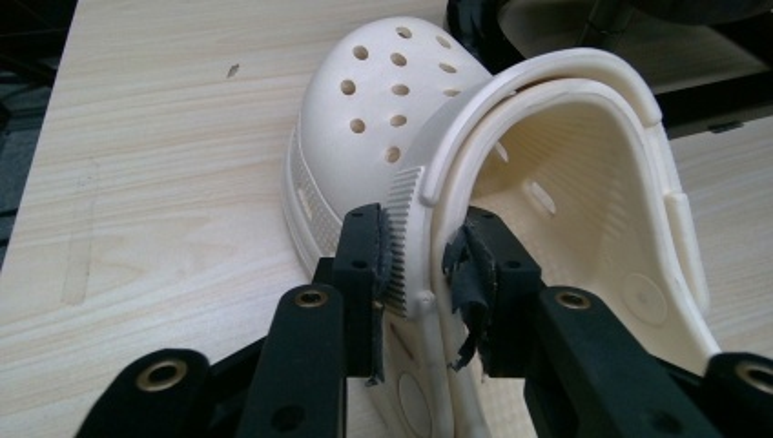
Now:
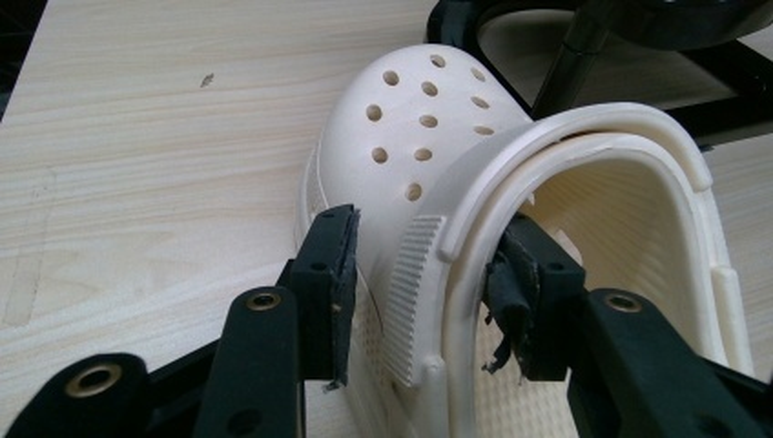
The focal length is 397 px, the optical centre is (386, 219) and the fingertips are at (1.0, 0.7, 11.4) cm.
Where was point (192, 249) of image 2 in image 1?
[227, 232]
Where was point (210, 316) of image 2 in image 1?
[248, 295]
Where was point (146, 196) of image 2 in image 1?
[182, 183]
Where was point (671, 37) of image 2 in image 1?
[701, 11]
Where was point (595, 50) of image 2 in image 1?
[620, 27]
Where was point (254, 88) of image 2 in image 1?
[278, 77]
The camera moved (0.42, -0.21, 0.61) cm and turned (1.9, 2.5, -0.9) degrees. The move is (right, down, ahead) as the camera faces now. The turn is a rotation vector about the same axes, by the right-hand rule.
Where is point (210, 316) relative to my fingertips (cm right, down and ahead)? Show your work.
In image 1: (248, 295)
Lens distortion: small
Without the rotation = (248, 295) rotated by (-1.9, -2.5, 0.9) degrees = (226, 308)
Disparity in x = 226 - 210 = 16 px
Pixels from centre = 226 - 386 = -160 px
Depth = (focal length · move right - pixels from centre · move ahead) / disparity = (397 · 0.42 - (-160) · 0.61) / 16 = (166.74 - (-97.6)) / 16 = 264.34 / 16 = 16.5 cm
Right of the camera = (x - centre x) · depth / focal length = (210 - 386) · 16.5 / 397 = -7.3 cm
Down from the camera = (y - centre y) · depth / focal length = (316 - 219) · 16.5 / 397 = 4.0 cm
Offset = (right, down, depth) - fingertips = (-7.3, 4.0, 16.5) - (1.0, 0.7, 11.4) = (-8.3, 3.3, 5.1) cm
Between the fingers? no
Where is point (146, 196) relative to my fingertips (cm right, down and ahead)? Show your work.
In image 1: (182, 183)
Lens distortion: small
Without the rotation = (182, 183) rotated by (-1.9, -2.5, 0.9) degrees = (161, 192)
Disparity in x = 161 - 146 = 15 px
Pixels from centre = 161 - 386 = -225 px
Depth = (focal length · move right - pixels from centre · move ahead) / disparity = (397 · 0.42 - (-225) · 0.61) / 15 = (166.74 - (-137.25)) / 15 = 303.99 / 15 = 20.3 cm
Right of the camera = (x - centre x) · depth / focal length = (146 - 386) · 20.3 / 397 = -12.3 cm
Down from the camera = (y - centre y) · depth / focal length = (196 - 219) · 20.3 / 397 = -1.2 cm
Offset = (right, down, depth) - fingertips = (-12.3, -1.2, 20.3) - (1.0, 0.7, 11.4) = (-13.3, -1.9, 8.9) cm
Between the fingers? no
